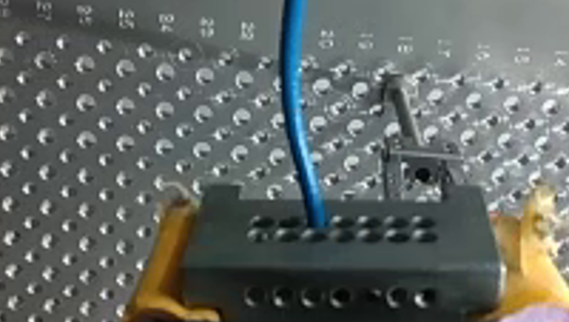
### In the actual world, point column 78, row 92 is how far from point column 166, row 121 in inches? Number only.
1.8

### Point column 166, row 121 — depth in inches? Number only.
17.7

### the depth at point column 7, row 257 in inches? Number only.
19.0

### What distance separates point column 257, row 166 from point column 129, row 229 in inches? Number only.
3.1

